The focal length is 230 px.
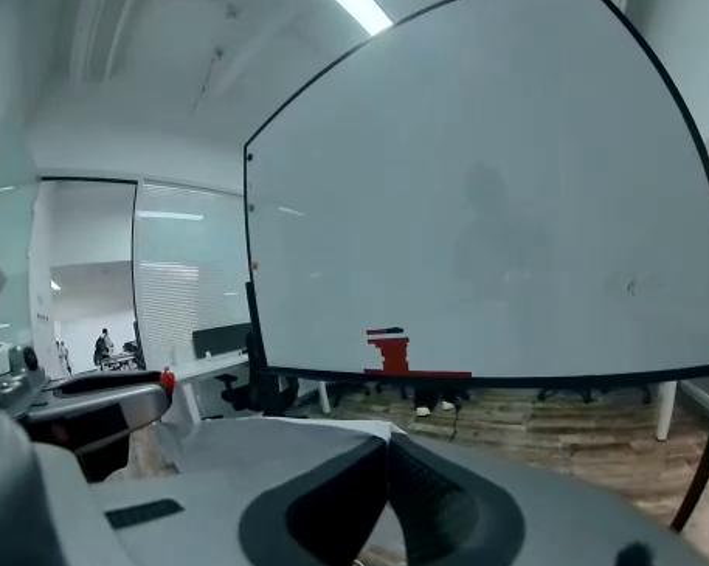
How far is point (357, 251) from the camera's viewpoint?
1.722 ft

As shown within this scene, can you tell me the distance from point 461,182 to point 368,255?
0.234 meters

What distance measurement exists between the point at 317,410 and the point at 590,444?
2.396 metres

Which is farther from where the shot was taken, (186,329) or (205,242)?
(205,242)

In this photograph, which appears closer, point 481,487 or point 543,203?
point 481,487

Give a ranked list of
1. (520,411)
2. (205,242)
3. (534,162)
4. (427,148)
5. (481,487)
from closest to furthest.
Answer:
(481,487) → (534,162) → (427,148) → (520,411) → (205,242)

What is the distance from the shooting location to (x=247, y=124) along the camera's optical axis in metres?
2.629

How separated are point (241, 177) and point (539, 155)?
9.646 ft

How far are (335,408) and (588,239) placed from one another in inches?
97.00

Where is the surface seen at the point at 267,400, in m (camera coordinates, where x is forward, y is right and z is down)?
(1.582, -0.671, 0.853)

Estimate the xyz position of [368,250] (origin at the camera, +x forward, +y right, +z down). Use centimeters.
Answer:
(50.6, 2.9, -7.0)

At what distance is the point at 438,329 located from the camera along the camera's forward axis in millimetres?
406

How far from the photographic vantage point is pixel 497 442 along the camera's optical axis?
45.44 inches

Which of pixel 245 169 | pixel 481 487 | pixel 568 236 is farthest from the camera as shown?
pixel 245 169

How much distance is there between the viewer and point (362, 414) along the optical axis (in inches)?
78.49

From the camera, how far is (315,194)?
0.615 meters

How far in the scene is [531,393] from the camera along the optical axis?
159.0 centimetres

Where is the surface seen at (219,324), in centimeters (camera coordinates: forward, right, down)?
(205.2, -126.4, 35.5)

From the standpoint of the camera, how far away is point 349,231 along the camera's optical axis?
539mm

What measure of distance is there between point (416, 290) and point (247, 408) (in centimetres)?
177.3

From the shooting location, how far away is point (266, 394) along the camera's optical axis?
5.192 ft

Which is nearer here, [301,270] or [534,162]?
[534,162]

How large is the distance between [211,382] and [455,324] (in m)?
2.130
